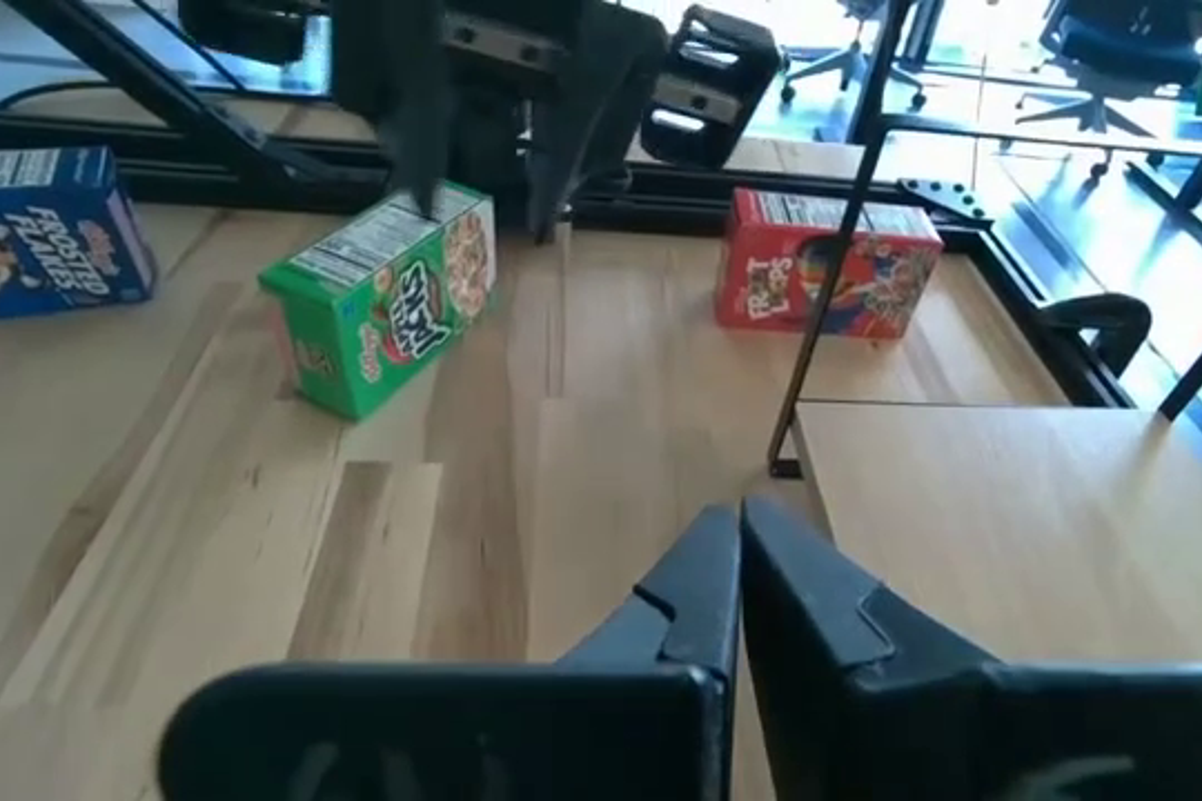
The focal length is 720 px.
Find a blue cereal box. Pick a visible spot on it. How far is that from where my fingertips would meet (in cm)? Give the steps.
Where the fingertips would meet: pixel (742, 525), depth ≈ 10.9 cm
Blue cereal box: pixel (47, 252), depth ≈ 36.0 cm
Ahead = object depth − fingertip depth = 36.0 − 10.9 = 25.1 cm
Right of the fingertips ≈ -32.7 cm
Down from the fingertips ≈ -9.5 cm
Total distance = √(ahead² + right² + down²) = √(25.1² + (-32.7)² + (-9.5)²) = 42.3 cm
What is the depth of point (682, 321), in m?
0.450
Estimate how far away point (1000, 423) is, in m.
0.343
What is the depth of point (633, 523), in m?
0.332
